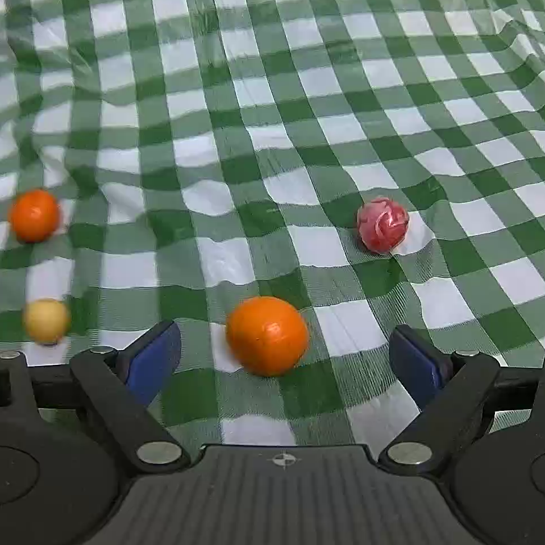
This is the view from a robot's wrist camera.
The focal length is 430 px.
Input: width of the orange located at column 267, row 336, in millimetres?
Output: I'd put it at 34 mm.
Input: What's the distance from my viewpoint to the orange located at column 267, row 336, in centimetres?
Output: Maybe 17.1 cm.
